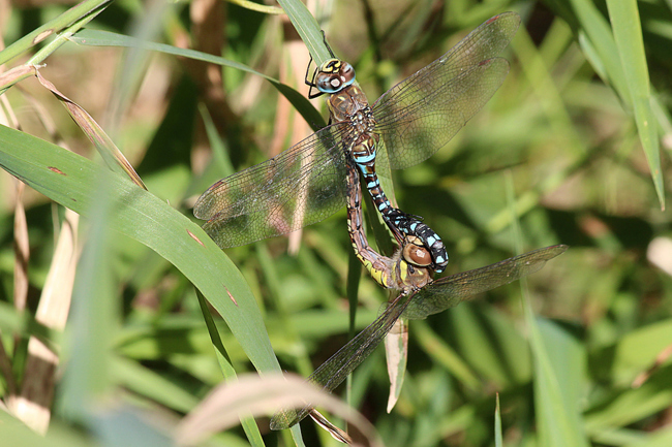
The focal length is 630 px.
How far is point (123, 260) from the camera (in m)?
0.184
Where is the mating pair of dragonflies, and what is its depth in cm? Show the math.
Position in the image: (358, 155)
Edges: (271, 424), (507, 12)
Apparent size = sqrt((507 - 271)^2 + (424 - 12)^2) = 475 px
Physical size ≈ 11.3 cm
Depth = focal length * physical size / apparent size = 630 * 11.3 / 475 = 15.0 cm
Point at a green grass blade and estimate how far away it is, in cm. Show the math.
Position in the image: (201, 57)
Edges: (83, 30), (325, 123)
Apparent size = sqrt((325 - 83)^2 + (123 - 30)^2) = 259 px
Physical size ≈ 4.9 cm
Depth = focal length * physical size / apparent size = 630 * 4.9 / 259 = 11.9 cm
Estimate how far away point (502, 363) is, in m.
0.190
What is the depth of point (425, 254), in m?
0.149
